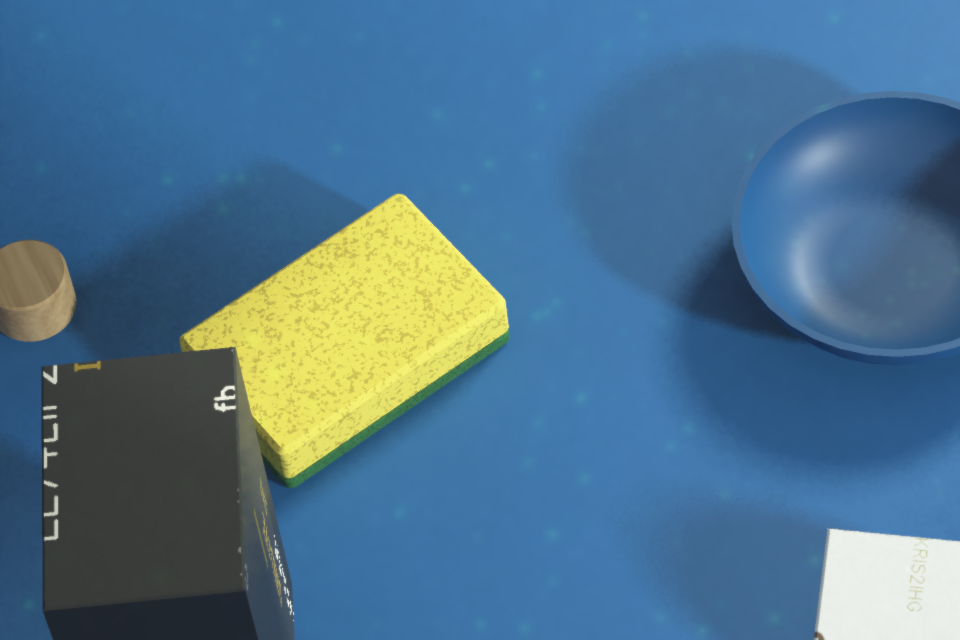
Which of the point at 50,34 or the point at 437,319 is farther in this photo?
the point at 50,34

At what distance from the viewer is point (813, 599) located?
1315 mm

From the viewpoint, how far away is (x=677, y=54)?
1453 millimetres

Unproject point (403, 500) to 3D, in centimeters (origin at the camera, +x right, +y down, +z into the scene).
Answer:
(-2.7, 6.5, 135.0)

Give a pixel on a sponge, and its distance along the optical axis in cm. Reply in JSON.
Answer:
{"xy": [354, 336], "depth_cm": 136.0}

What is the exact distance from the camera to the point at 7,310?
1.385 meters

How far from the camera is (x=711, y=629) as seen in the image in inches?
51.63

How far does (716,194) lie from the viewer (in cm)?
141.5

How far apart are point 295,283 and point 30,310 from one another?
0.324 ft

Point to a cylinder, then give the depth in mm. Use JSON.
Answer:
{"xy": [34, 291], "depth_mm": 1386}

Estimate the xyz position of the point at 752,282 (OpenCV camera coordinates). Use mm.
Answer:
(98, -14, 1354)

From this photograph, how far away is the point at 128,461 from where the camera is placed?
1.185 m

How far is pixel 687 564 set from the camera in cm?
132.7

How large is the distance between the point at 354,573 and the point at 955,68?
0.311 meters

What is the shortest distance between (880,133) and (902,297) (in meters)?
0.067

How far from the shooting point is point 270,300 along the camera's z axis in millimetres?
1372

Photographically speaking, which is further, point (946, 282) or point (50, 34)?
point (50, 34)

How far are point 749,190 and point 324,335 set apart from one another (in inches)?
6.51
